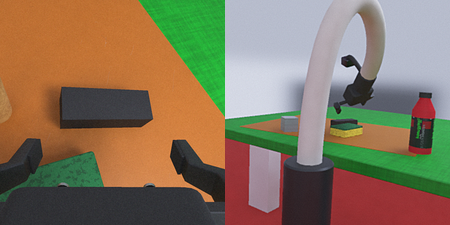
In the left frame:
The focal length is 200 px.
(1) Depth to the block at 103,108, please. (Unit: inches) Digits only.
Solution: 7.8
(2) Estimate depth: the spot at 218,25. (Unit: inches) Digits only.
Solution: 14.0
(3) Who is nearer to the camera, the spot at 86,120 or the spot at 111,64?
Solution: spot at 86,120
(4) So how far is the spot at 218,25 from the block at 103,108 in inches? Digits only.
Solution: 11.5
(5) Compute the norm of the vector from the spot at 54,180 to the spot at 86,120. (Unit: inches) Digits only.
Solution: 2.3
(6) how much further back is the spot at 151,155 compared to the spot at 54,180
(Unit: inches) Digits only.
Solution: 2.5
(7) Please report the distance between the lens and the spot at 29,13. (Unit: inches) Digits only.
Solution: 9.7
